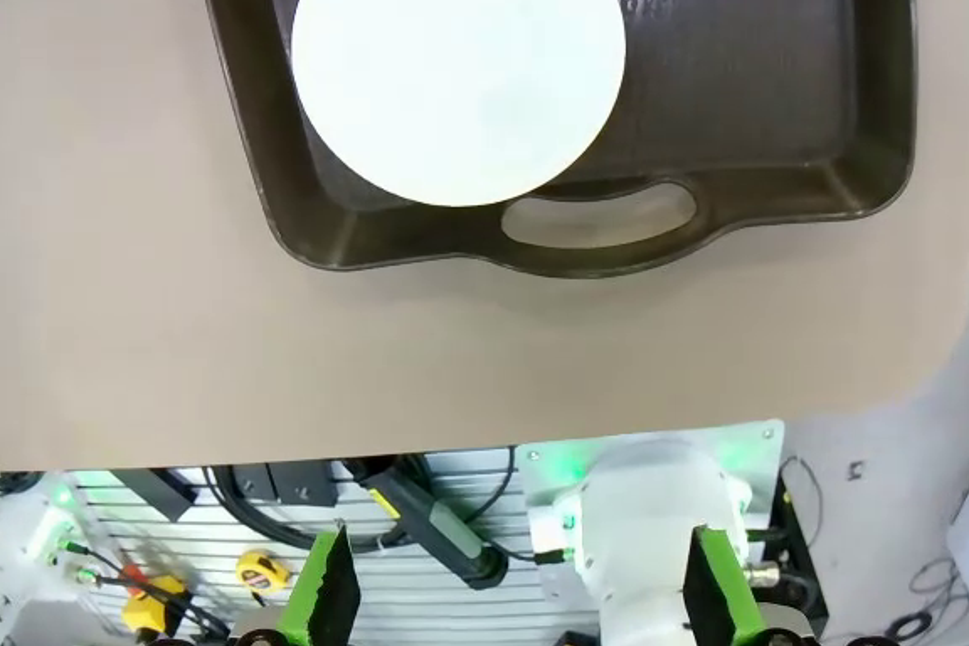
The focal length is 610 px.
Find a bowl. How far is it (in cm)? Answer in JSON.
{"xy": [458, 81], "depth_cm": 18.6}
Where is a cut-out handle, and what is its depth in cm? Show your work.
Location: (598, 219)
Opposite edges: (503, 228), (696, 209)
Apparent size = sqrt((696 - 503)^2 + (228 - 209)^2) = 194 px
True size: about 8.5 cm
Distance = focal length * true size / apparent size = 610 * 8.5 / 194 = 26.7 cm
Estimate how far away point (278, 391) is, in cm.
34.0
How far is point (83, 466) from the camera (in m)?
0.400
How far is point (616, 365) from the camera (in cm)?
31.8
